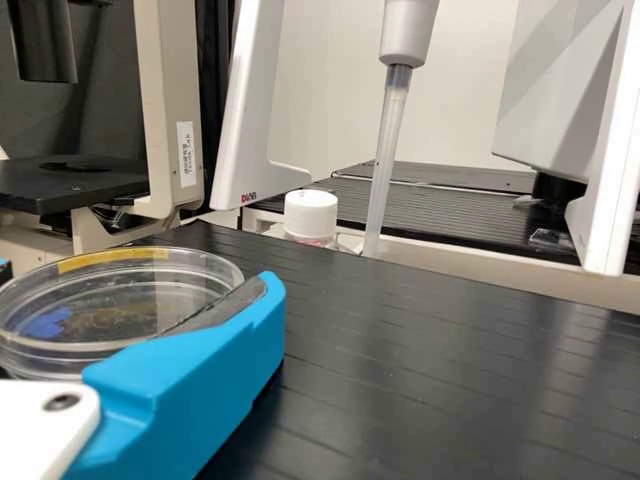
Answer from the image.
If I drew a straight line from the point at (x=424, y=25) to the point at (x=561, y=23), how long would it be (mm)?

196mm.

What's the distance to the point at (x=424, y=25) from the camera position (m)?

0.275m.

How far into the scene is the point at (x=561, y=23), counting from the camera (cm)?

39.2cm.

